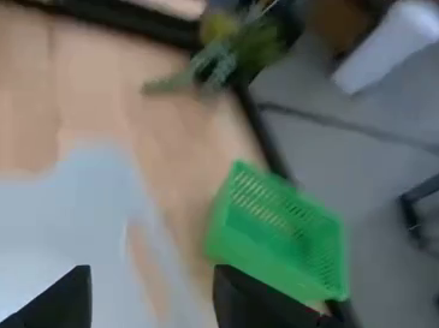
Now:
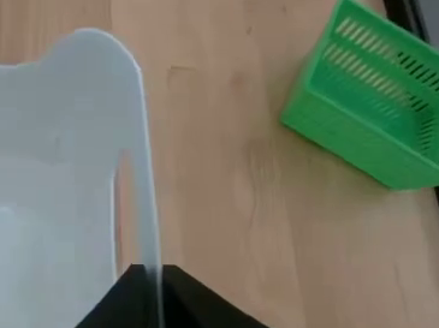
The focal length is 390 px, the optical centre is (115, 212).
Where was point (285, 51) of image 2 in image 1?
[200, 191]
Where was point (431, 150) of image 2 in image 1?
[314, 270]
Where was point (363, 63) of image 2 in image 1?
[258, 202]
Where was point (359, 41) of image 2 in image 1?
[253, 187]
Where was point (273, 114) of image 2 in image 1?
[197, 243]
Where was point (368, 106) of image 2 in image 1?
[265, 234]
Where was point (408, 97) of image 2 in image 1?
[292, 228]
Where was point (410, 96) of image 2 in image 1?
[293, 227]
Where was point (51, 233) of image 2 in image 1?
out of view
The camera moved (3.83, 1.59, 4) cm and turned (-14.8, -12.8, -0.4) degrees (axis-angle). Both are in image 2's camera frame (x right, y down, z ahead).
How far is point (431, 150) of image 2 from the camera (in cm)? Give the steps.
In image 1: (314, 270)
Lens distortion: too large to triangulate
Estimated depth ≈ 33.5 cm
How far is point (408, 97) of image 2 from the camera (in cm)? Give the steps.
In image 1: (292, 228)
Lens distortion: too large to triangulate
Estimated depth ≈ 35.9 cm
